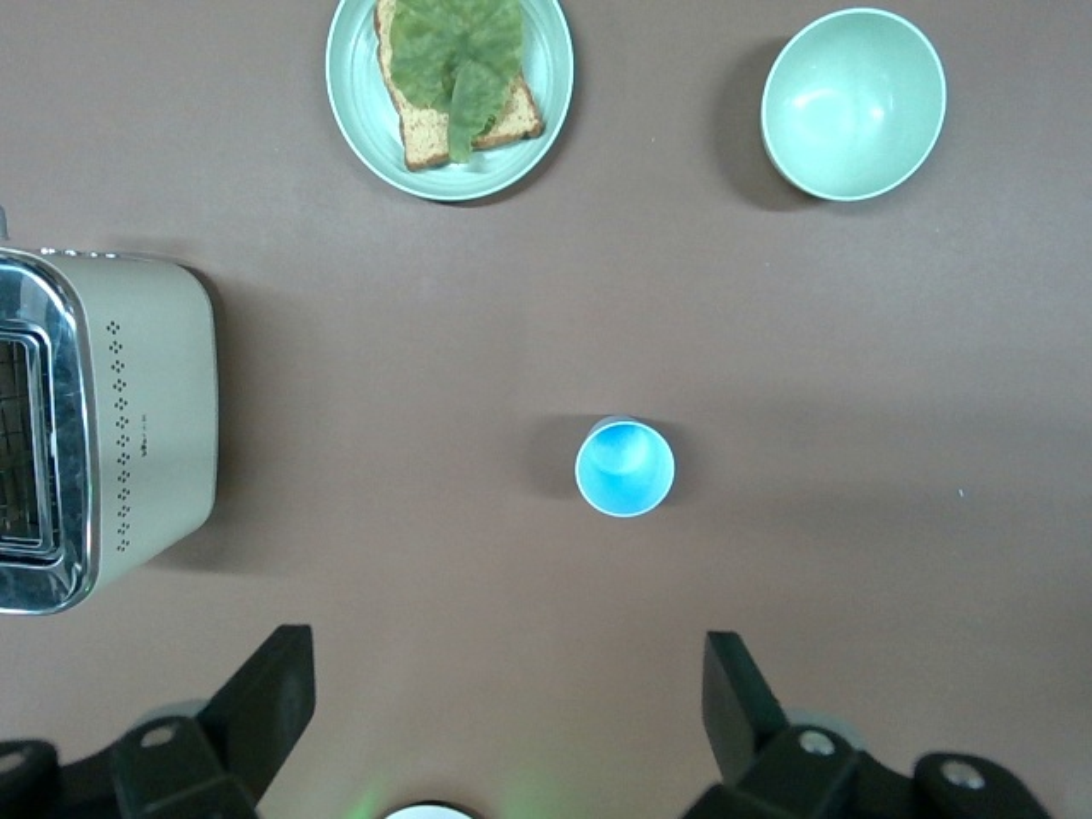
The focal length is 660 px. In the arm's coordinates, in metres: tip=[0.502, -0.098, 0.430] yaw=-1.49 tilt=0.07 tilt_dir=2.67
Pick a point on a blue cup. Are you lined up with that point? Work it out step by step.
Blue cup: at (623, 459)
Going straight down, the gripper lands at: (558, 413)
Gap right in the image ≈ 0.057 m
Gap up in the image ≈ -0.041 m
Image right, in the arm's axes = (cos(yaw), sin(yaw)) = (cos(-1.49), sin(-1.49)) = (0.081, -0.997)
Image up, in the arm's axes = (-sin(yaw), cos(yaw)) = (0.997, 0.081)
Move = gap right × image right + gap up × image up = 0.057 × (0.081, -0.997) + (-0.041) × (0.997, 0.081) = (-0.036, -0.060) m
New position = tip + move = (0.502, -0.098) + (-0.036, -0.060) = (0.466, -0.158) m
Distance to move = √((-0.036)² + (-0.060)²) = 0.070 m
Lined up (within 0.02 m)? 0.070 ≥ 0.02, so no
